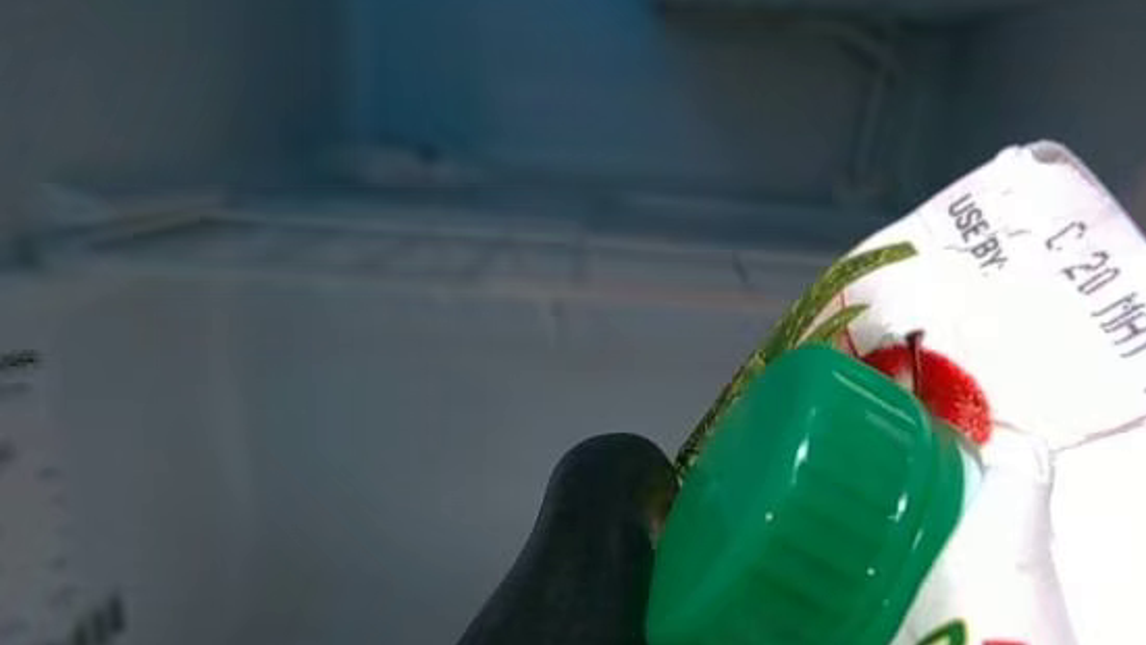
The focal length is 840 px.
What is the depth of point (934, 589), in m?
0.06
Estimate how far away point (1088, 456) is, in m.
0.07
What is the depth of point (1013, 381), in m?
0.07
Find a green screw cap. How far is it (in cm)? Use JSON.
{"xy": [816, 514], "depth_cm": 6.1}
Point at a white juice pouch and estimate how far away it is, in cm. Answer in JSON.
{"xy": [1134, 608], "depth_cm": 6.1}
